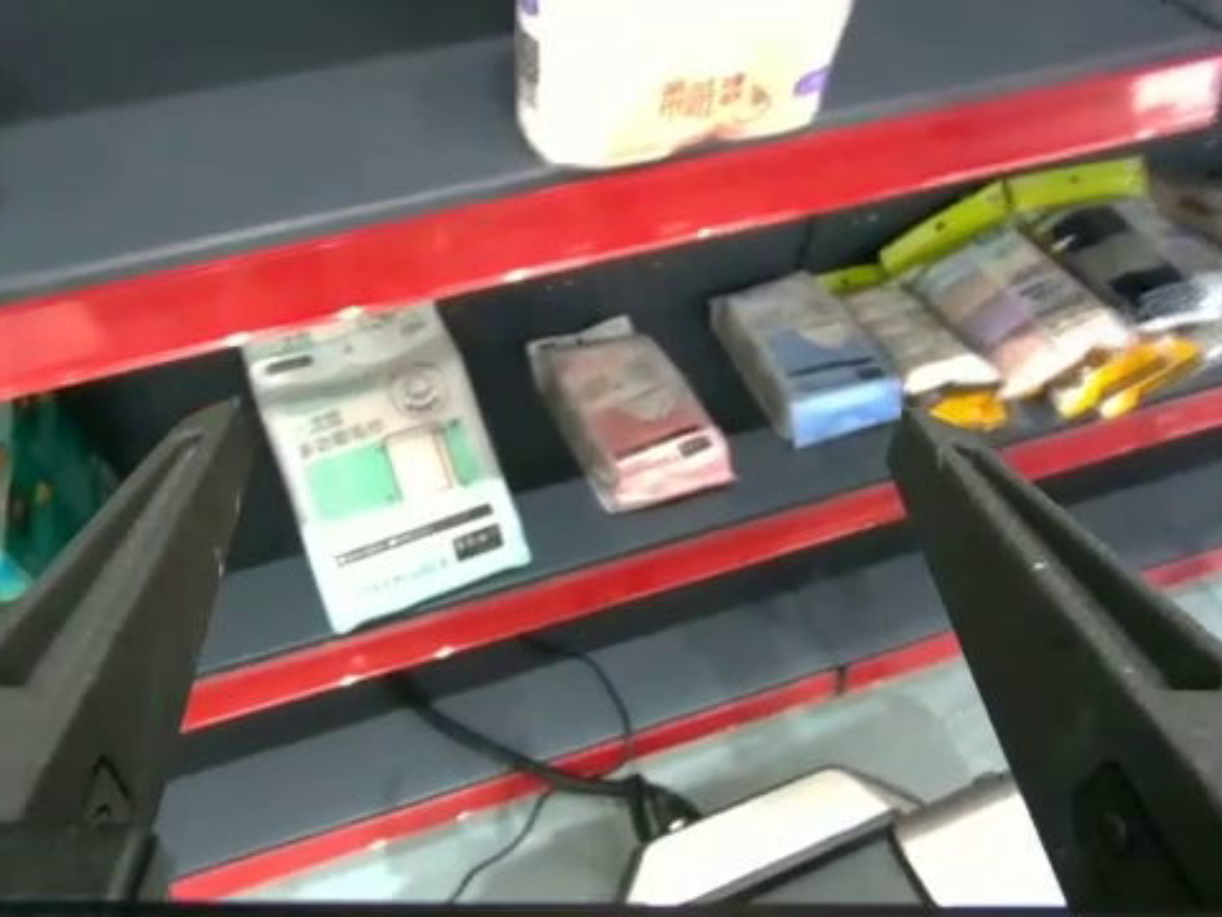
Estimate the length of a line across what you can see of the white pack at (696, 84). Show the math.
Real size ≈ 14.2 cm
Edges: (520, 84), (826, 84)
Apparent size = 826 − 520 = 306 px
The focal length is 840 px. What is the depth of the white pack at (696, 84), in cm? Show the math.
Distance from the camera = focal length × real size ÷ apparent size = 840 × 14.2 ÷ 306 = 39.0 cm
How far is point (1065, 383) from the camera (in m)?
0.838
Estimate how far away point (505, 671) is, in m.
1.044
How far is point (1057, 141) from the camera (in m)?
0.453
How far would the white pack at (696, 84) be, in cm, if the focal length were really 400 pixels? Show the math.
Distance from the camera = focal length × real size ÷ apparent size = 400 × 14.2 ÷ 306 = 18.6 cm
